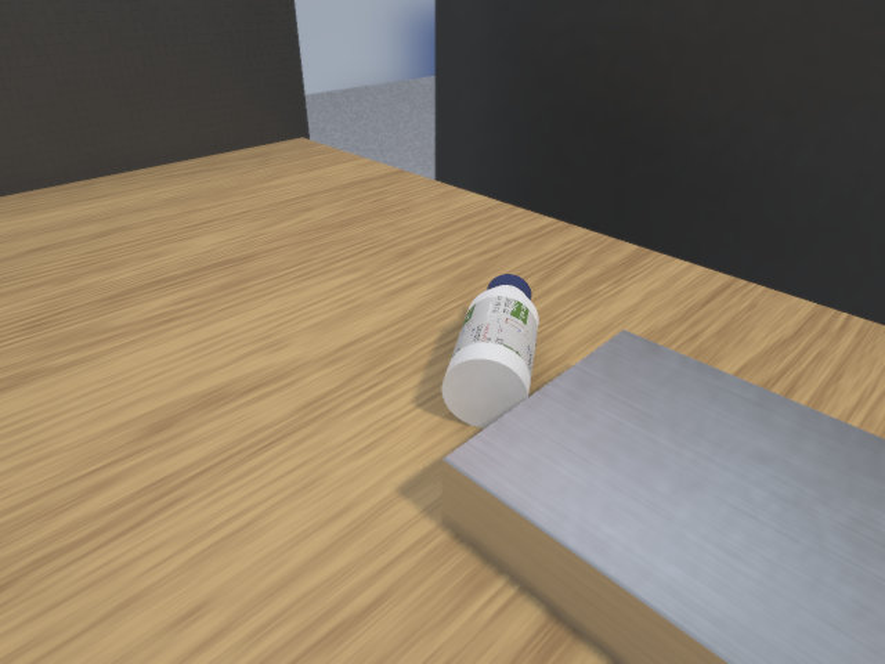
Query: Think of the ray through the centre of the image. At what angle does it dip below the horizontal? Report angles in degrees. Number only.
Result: 32
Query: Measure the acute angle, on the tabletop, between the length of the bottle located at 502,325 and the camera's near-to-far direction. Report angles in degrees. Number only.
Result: 12
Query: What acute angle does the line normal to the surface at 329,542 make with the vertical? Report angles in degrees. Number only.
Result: 0
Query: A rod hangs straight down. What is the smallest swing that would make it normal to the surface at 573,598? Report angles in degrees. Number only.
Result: 90
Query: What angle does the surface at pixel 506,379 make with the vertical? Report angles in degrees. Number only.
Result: 0
